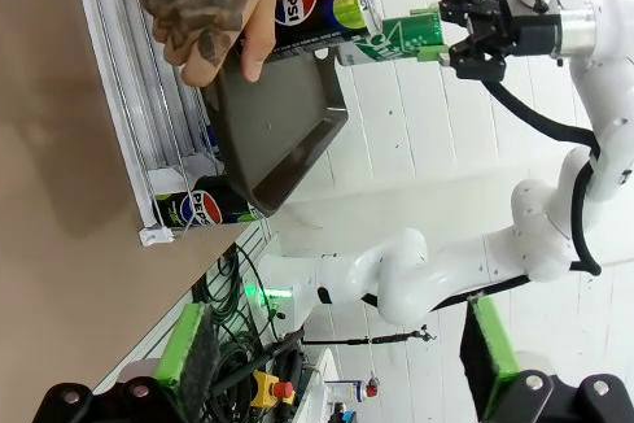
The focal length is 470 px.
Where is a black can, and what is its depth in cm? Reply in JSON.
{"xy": [214, 204], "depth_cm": 49.8}
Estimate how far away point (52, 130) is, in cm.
42.3
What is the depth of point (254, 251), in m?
1.07
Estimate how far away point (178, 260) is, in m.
0.59
